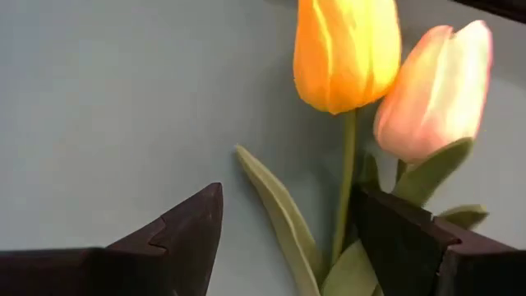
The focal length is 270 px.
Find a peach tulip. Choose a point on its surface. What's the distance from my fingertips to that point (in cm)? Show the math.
Where the fingertips would meet: pixel (293, 193), depth ~ 10.9 cm
Peach tulip: pixel (435, 90), depth ~ 9.2 cm
Ahead = object depth - fingertip depth = 9.2 - 10.9 = -1.7 cm
Right of the fingertips ~ 4.7 cm
Down from the fingertips ~ -3.8 cm
Distance = sqrt(ahead**2 + right**2 + down**2) = sqrt((-1.7)**2 + 4.7**2 + (-3.8)**2) = 6.3 cm
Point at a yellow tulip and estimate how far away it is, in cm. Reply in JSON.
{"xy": [345, 53], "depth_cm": 8.5}
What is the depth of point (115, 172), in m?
0.13
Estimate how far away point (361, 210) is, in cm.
9.7
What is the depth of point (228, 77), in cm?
12.1
